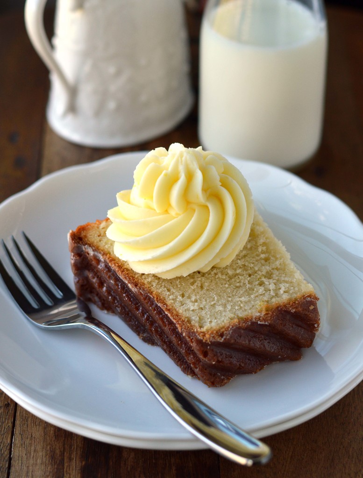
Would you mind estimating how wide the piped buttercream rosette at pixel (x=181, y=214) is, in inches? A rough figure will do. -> About 2 inches across.
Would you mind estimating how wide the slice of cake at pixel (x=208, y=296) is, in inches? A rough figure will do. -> About 3 inches across.
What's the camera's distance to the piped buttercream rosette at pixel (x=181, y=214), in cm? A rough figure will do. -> About 31 centimeters.
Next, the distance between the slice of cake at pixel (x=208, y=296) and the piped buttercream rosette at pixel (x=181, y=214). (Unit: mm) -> approx 33 millimeters
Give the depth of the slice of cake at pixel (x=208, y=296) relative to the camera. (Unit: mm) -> The depth is 306 millimeters.
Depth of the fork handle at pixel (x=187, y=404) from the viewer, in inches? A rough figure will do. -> Depth: 11 inches.
